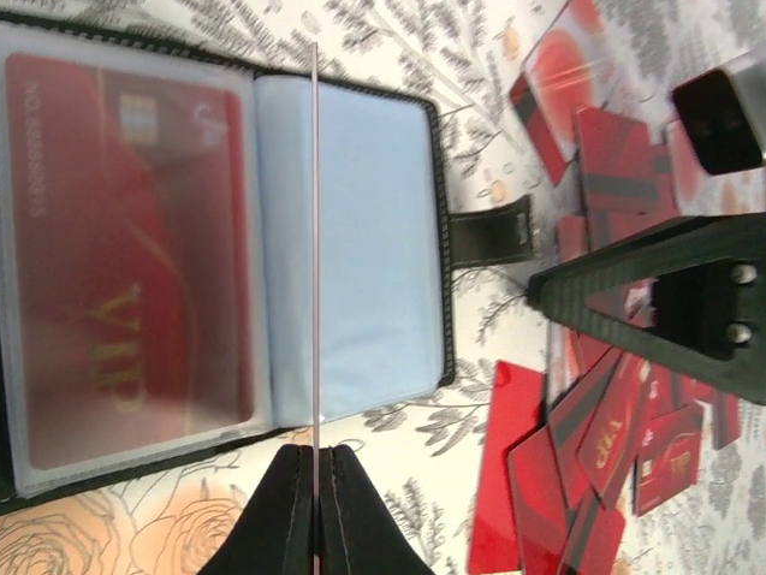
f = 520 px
How wide is the red credit card at (130,211) where the fingers would close on it, in inches? Tell me briefly. Around 2.1 inches, I'd say.
Compute the real length of the red credit card at (130,211). [inches] Tell me briefly. Looks like 3.5 inches.
Camera-to-red credit card at (130,211) range, in inches? Tell me briefly. Maybe 4.8 inches.
